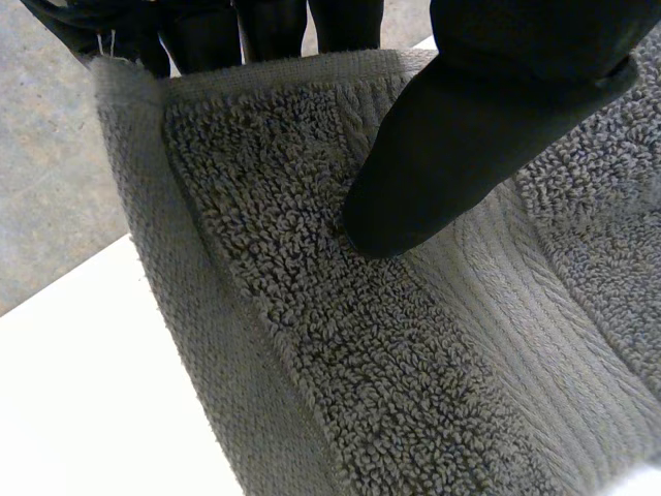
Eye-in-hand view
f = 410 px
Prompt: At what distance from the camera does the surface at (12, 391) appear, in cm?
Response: roughly 40.1 centimeters

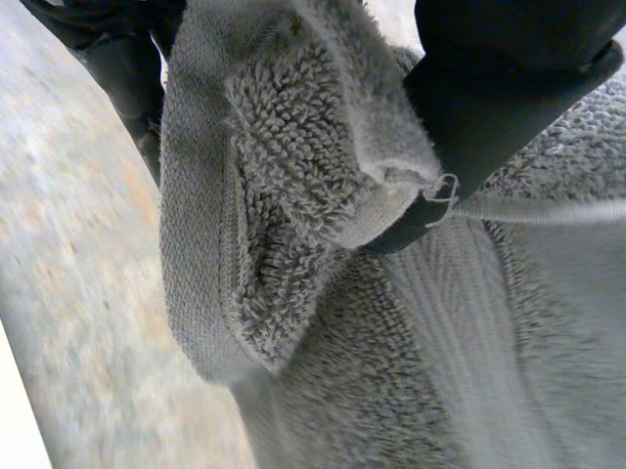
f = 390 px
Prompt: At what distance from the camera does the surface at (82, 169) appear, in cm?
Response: roughly 56.3 centimeters

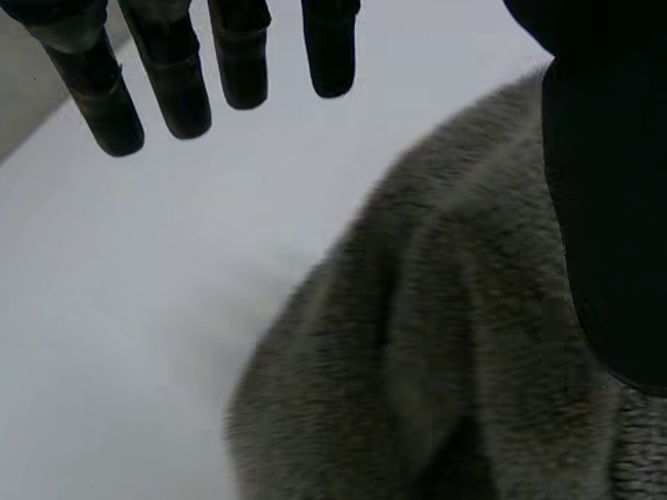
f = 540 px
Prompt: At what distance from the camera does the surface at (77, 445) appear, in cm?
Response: roughly 34.9 centimeters

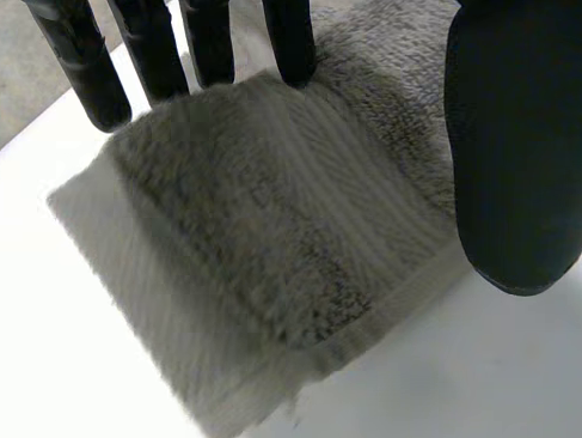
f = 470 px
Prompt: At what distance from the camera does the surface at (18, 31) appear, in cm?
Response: roughly 59.1 centimeters

